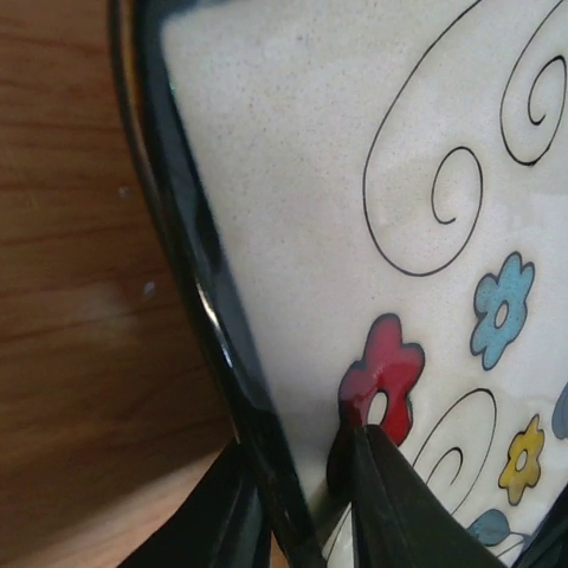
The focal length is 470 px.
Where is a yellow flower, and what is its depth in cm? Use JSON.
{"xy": [520, 473], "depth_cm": 18.1}
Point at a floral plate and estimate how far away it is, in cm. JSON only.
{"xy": [412, 200], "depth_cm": 10.0}
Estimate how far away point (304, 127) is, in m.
0.080
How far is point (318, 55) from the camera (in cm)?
7.8
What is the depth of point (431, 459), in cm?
13.3
